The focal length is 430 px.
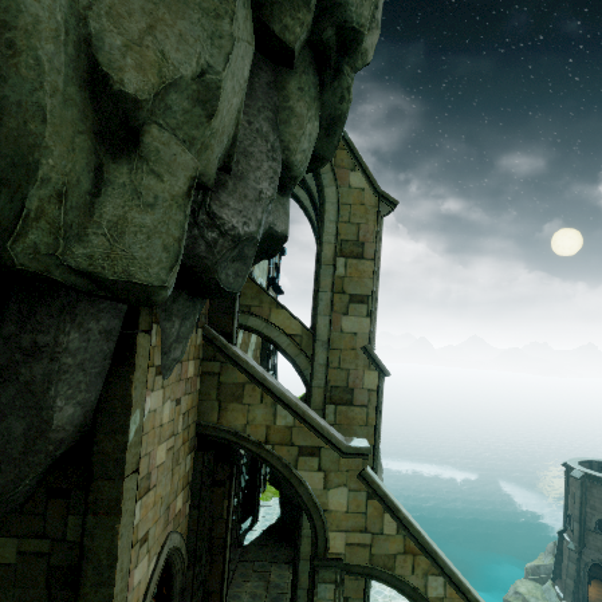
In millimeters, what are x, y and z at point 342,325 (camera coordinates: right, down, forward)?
(1564, 894, 15508)

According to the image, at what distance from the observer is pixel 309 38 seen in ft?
29.6

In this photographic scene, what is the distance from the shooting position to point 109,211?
6.10m

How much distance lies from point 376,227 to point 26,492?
41.6ft

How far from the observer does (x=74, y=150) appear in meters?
5.72

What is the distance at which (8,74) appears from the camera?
207 inches

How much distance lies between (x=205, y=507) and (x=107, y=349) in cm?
606

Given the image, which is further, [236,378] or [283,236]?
[236,378]

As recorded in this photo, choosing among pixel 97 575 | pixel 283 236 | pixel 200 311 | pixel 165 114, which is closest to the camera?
pixel 165 114

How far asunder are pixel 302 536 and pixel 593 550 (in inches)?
1099

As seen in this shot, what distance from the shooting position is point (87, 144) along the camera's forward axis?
19.3 feet

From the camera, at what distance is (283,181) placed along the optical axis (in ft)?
31.8

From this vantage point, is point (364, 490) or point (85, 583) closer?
point (85, 583)

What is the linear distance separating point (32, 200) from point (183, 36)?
3132mm

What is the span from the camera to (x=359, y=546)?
35.3 feet

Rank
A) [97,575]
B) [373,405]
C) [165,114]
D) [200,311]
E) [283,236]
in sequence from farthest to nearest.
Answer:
[373,405]
[200,311]
[283,236]
[97,575]
[165,114]

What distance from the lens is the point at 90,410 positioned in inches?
283

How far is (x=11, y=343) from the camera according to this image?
20.8 ft

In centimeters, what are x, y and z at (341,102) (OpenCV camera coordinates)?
(95, -447, 988)

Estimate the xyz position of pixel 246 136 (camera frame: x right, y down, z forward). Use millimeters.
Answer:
(-1002, -3110, 8398)

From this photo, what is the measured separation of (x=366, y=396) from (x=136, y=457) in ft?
30.5

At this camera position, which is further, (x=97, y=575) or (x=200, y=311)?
(x=200, y=311)

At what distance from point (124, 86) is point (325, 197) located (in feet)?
34.7
